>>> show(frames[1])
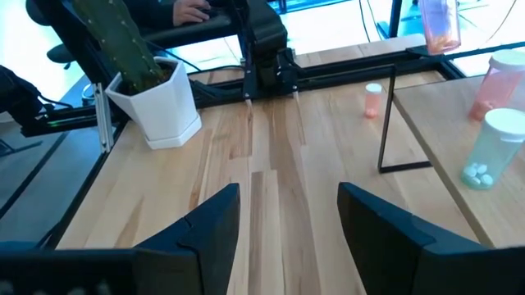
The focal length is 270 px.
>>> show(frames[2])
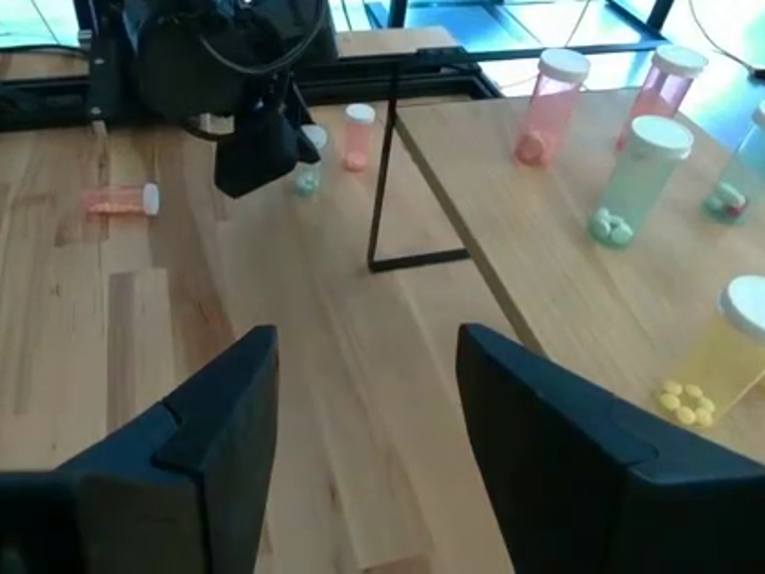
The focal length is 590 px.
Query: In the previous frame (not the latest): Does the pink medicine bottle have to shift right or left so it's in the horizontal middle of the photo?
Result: left
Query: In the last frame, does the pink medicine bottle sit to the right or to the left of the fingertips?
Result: right
